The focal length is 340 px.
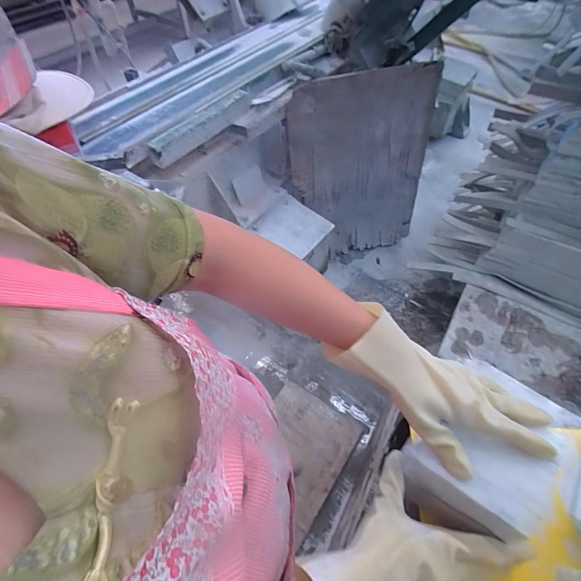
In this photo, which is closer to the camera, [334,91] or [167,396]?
[167,396]

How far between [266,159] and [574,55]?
3.068ft

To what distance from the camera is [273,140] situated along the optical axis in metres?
1.24

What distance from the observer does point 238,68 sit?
1.22m

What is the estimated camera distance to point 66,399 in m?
0.14

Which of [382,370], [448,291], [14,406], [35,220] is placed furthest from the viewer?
[448,291]

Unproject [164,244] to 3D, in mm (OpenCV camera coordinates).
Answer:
(-87, -32, 237)

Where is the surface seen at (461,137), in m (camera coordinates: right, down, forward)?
(1.138, -1.018, 2.276)

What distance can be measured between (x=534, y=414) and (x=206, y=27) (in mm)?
1915

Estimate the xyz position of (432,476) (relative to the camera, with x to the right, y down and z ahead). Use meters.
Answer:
(0.131, 0.171, 0.316)

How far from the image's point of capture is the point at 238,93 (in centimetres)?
108.2

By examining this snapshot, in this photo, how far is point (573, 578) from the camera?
1.031 feet

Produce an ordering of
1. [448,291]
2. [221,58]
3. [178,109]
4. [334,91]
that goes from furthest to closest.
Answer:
[448,291] → [221,58] → [334,91] → [178,109]

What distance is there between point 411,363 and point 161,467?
208 millimetres

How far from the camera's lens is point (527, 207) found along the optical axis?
3.693 ft

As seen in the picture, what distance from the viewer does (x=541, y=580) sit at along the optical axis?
13.21 inches

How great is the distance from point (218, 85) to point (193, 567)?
1.29 metres

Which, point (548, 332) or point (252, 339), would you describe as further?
point (252, 339)

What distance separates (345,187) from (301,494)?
1.14m

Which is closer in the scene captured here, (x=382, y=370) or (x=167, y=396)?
(x=167, y=396)

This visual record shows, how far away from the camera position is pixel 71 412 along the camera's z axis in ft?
0.46

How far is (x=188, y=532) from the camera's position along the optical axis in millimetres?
177

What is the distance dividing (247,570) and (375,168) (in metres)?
1.38
